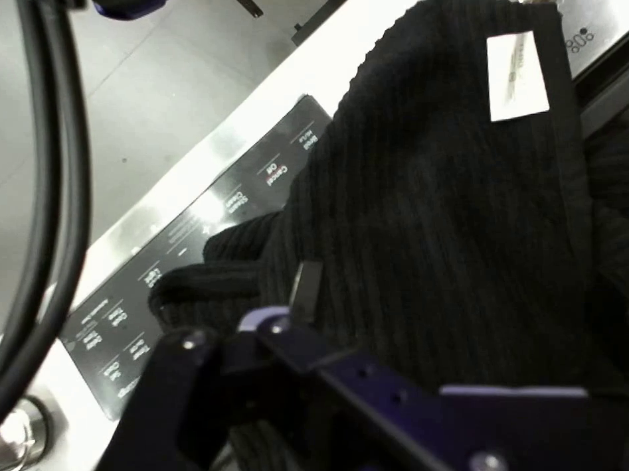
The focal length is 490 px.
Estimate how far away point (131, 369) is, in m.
0.330
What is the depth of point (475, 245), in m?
0.207
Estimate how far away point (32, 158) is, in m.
1.226
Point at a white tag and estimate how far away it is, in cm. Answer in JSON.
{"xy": [517, 85], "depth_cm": 23.7}
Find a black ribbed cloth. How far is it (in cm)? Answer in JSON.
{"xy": [461, 231], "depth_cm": 20.6}
